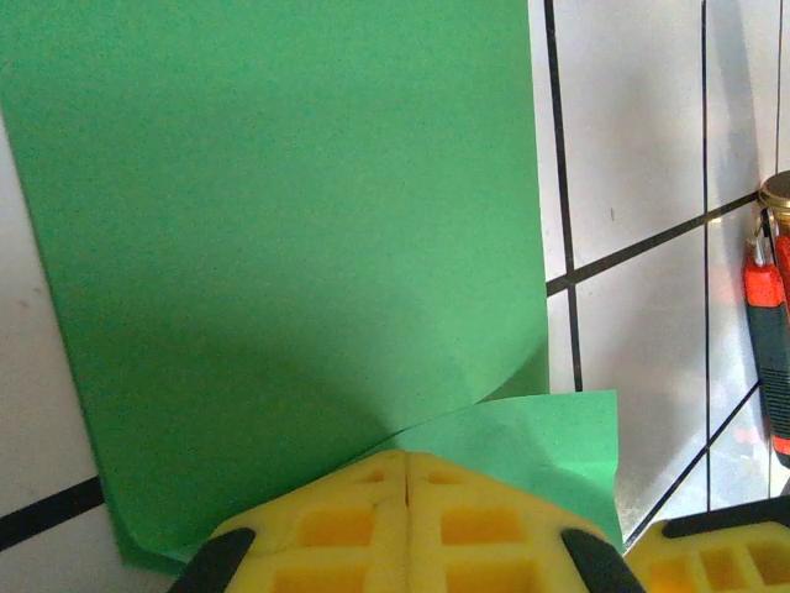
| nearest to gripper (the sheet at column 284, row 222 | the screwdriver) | the sheet |
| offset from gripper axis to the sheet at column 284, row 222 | left: 1.8 cm / up: 4.9 cm |
